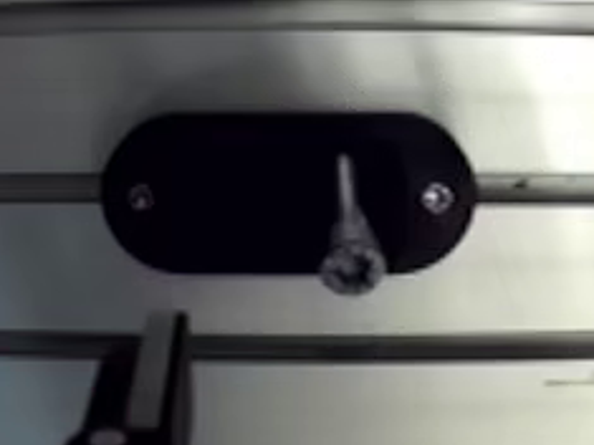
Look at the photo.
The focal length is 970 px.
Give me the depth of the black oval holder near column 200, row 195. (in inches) I'd estimate 10.1in.
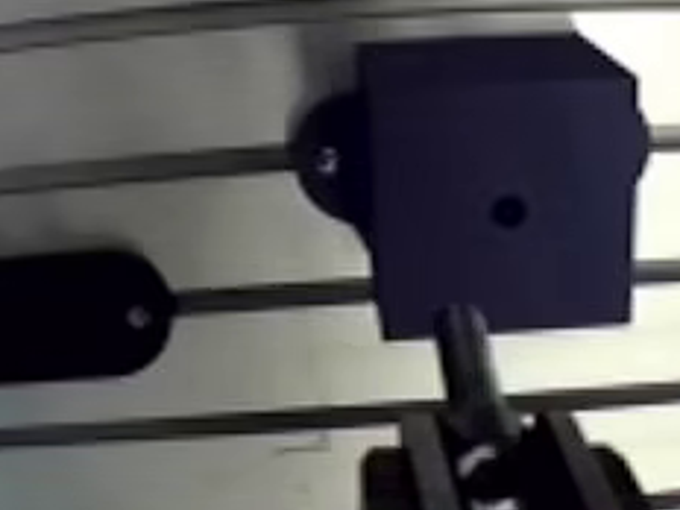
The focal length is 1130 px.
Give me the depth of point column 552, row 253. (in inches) I'd estimate 12.4in.
